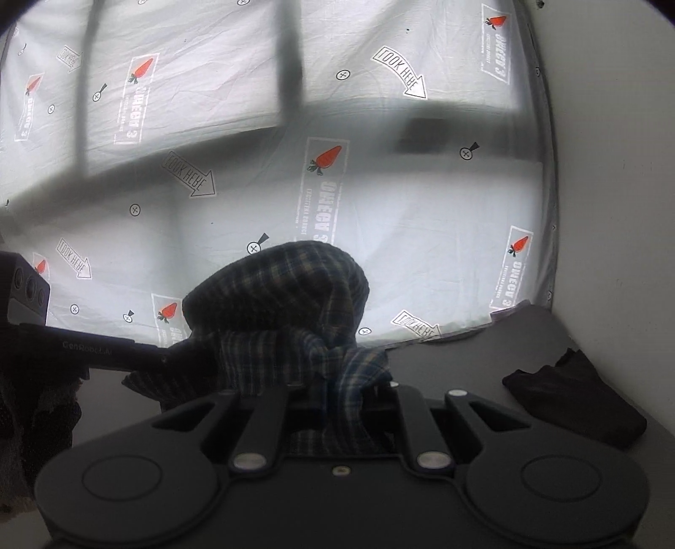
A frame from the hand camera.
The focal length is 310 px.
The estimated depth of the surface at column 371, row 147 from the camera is 0.544 meters.
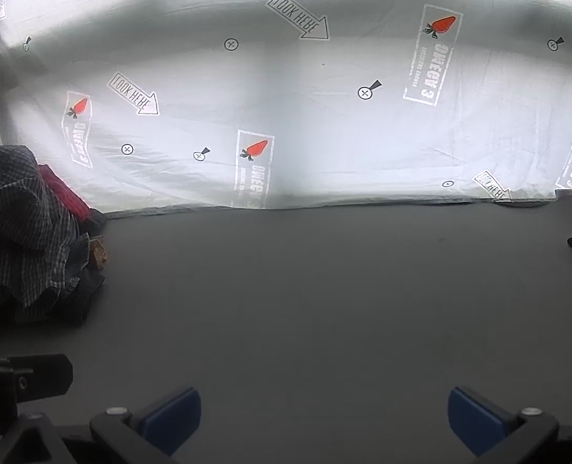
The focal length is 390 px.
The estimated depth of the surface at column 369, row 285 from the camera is 0.632 meters.
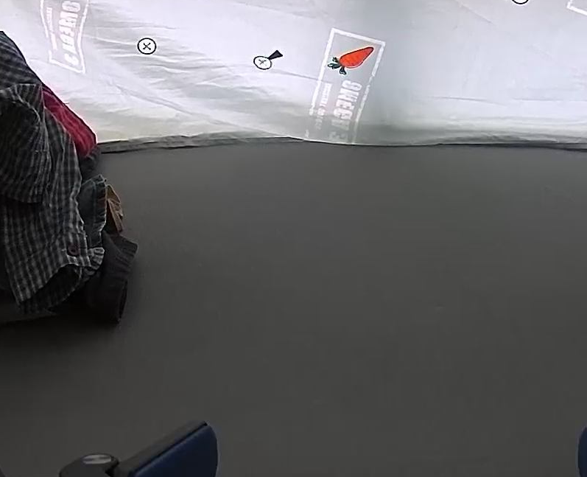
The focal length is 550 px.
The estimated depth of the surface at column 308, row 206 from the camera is 0.738 meters.
